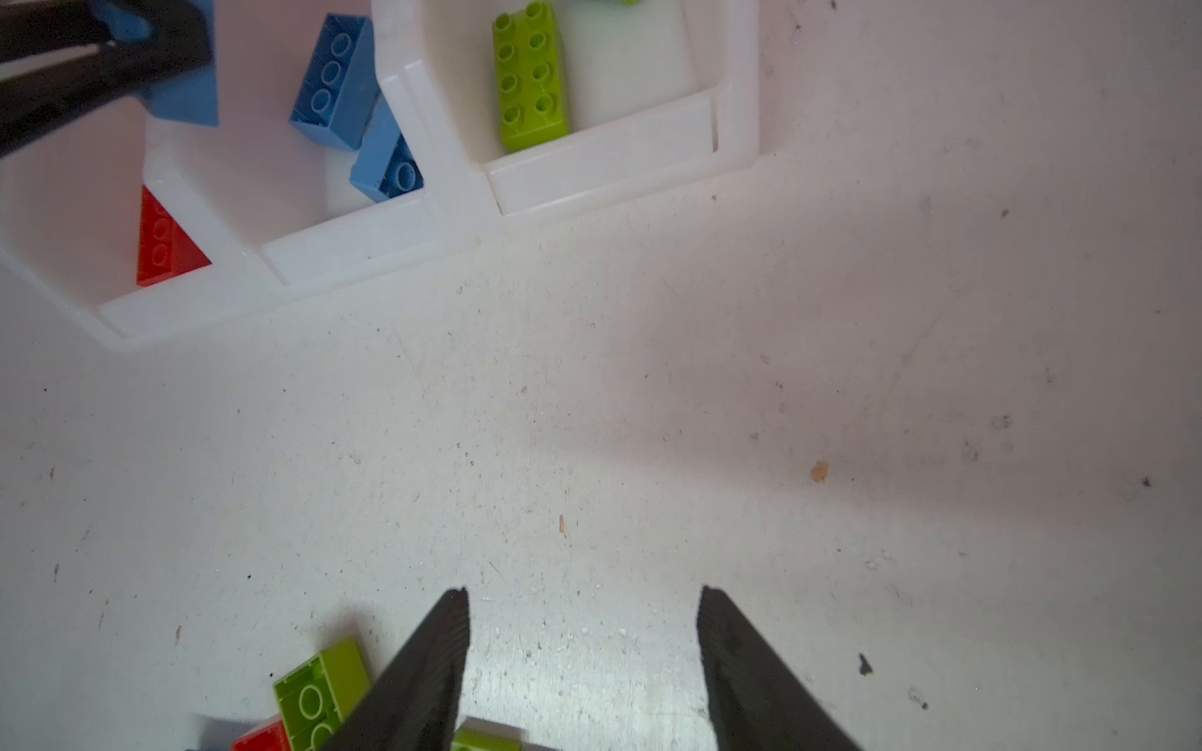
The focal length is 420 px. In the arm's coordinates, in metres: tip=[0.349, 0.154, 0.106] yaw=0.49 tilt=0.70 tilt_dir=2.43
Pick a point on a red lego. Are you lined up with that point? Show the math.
Red lego: at (169, 254)
Going straight down, the gripper lands at: (636, 536)
Error right in the image: about -0.275 m
Error up in the image: about 0.147 m
Image right, in the arm's axes = (cos(yaw), sin(yaw)) = (cos(0.49), sin(0.49)) = (0.882, 0.471)
Image up, in the arm's axes = (-sin(yaw), cos(yaw)) = (-0.471, 0.882)
Move = error right * image right + error up * image up = -0.275 * (0.882, 0.471) + 0.147 * (-0.471, 0.882) = (-0.312, 0.000) m
Goal = tip + move = (0.349, 0.154) + (-0.312, 0.000) = (0.037, 0.154) m
Distance to move = sqrt((-0.312)^2 + 0.000^2) = 0.312 m
Lined up (within 0.02 m)? 0.312 >= 0.02, so no
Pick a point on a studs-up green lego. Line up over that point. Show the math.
Studs-up green lego: at (532, 89)
Going straight down, the gripper lands at: (636, 536)
Error right in the image: about -0.039 m
Error up in the image: about 0.193 m
Image right, in the arm's axes = (cos(yaw), sin(yaw)) = (cos(0.49), sin(0.49)) = (0.882, 0.471)
Image up, in the arm's axes = (-sin(yaw), cos(yaw)) = (-0.471, 0.882)
Move = error right * image right + error up * image up = -0.039 * (0.882, 0.471) + 0.193 * (-0.471, 0.882) = (-0.125, 0.152) m
Goal = tip + move = (0.349, 0.154) + (-0.125, 0.152) = (0.224, 0.306) m
Distance to move = sqrt((-0.125)^2 + 0.152^2) = 0.197 m
Lined up before the move (within 0.02 m)? 0.197 >= 0.02, so no
